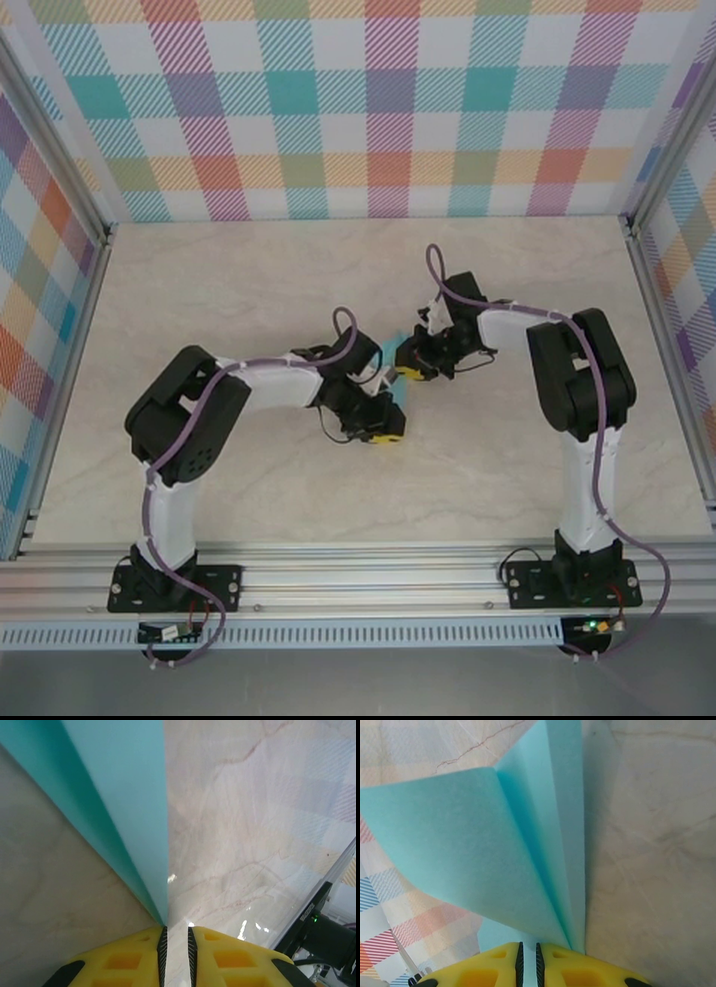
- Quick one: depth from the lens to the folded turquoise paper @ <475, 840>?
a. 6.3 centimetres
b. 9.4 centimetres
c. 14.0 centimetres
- a.
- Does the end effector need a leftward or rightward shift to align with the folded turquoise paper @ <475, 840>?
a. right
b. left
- b.
